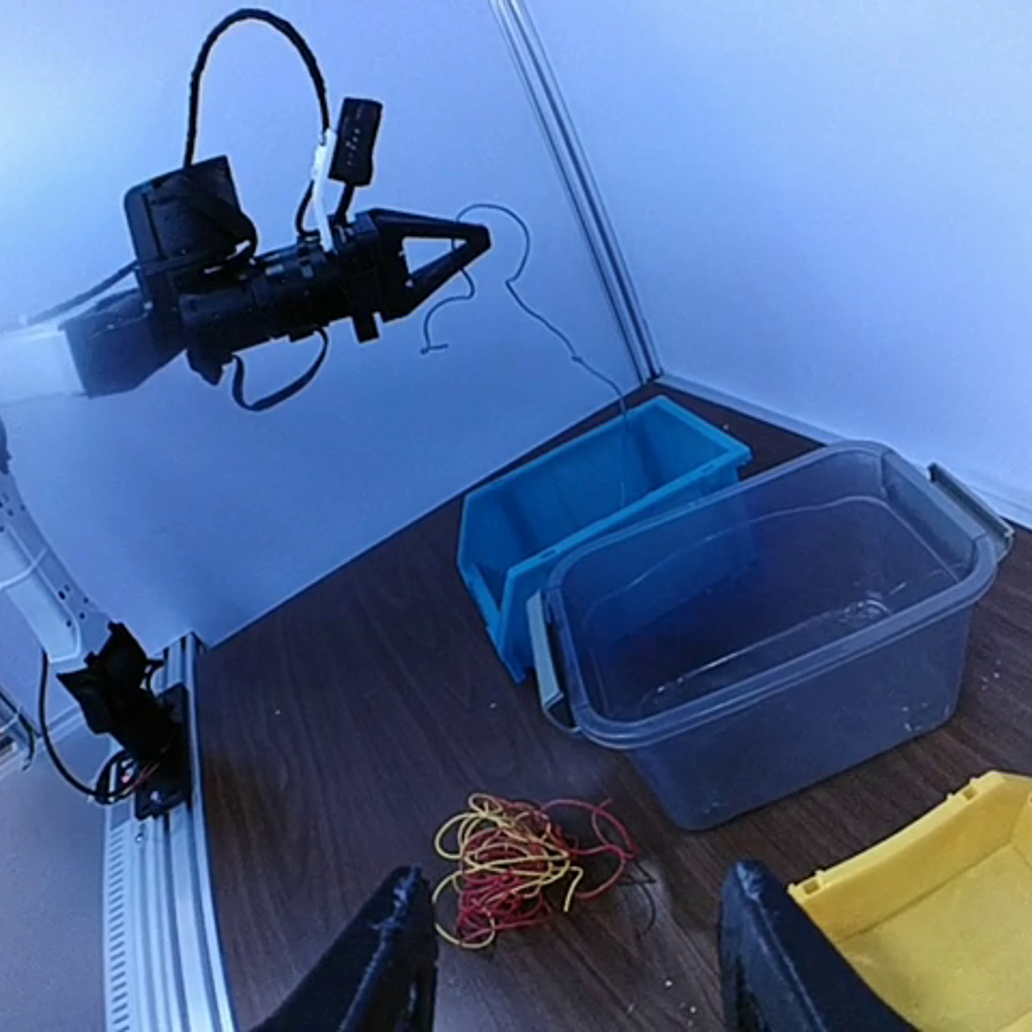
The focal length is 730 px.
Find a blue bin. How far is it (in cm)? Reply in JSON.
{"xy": [654, 461], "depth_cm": 68.0}
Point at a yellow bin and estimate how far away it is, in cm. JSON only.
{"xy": [983, 919], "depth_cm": 29.7}
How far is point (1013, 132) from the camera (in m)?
0.375
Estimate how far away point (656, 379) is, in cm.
100.9
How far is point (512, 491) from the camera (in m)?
0.646
